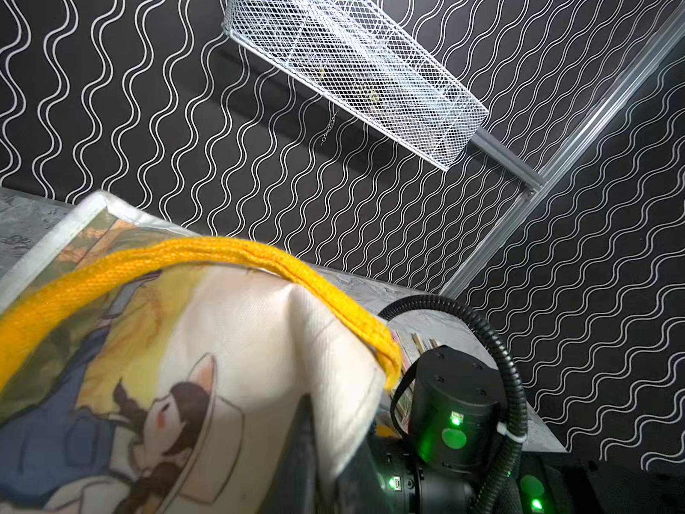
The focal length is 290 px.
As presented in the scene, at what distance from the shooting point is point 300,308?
114 millimetres

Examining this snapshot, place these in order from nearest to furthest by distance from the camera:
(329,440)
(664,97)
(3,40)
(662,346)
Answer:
(329,440), (3,40), (662,346), (664,97)

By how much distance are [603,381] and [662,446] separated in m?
0.11

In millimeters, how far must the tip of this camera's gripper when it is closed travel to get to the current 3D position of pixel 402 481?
154

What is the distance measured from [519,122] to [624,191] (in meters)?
0.25

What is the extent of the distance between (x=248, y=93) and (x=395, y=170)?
0.32m

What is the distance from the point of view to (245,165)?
48.4 centimetres

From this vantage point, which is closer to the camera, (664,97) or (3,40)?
(3,40)

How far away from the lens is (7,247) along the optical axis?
306 mm

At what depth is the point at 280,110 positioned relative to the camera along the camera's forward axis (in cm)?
45.5

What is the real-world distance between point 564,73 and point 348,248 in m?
0.56

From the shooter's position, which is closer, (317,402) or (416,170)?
(317,402)

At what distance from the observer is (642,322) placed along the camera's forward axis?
1.857 ft

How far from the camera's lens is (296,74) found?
316 millimetres

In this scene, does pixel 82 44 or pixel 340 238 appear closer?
pixel 82 44

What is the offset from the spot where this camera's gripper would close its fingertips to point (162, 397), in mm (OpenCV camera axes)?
(-68, 7, 17)

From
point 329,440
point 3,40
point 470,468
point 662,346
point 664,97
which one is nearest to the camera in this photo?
point 329,440

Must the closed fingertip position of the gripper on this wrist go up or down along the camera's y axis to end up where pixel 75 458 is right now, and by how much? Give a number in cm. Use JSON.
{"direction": "down", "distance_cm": 2.5}

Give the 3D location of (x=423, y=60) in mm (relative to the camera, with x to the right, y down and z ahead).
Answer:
(105, -240, 368)

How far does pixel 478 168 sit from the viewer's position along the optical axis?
670mm

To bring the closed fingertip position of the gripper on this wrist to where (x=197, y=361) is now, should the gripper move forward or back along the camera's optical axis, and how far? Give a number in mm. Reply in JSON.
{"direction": "forward", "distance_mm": 21}

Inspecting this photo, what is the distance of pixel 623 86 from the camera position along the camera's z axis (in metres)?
0.64

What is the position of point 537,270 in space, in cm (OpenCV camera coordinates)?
(47.2, 3.0, 72.6)

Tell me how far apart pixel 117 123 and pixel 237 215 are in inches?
8.46

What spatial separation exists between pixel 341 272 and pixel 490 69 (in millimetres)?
484

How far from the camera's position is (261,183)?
1.680ft

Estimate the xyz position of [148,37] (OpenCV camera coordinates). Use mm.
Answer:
(-252, -267, 349)
